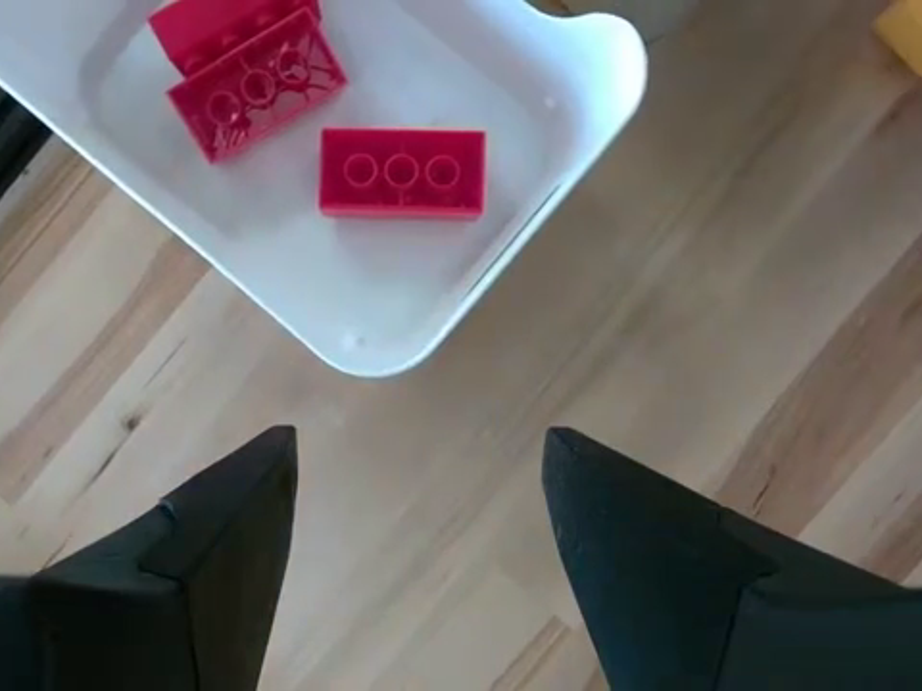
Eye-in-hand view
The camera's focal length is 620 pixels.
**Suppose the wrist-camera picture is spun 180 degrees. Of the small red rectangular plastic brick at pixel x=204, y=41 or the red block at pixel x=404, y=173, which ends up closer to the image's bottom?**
The small red rectangular plastic brick

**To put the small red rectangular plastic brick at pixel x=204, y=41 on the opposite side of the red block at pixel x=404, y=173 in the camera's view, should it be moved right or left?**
Right

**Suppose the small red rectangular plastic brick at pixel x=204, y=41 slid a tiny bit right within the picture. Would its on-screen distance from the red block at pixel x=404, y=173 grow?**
No

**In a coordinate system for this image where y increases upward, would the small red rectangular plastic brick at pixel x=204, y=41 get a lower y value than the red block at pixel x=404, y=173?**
No

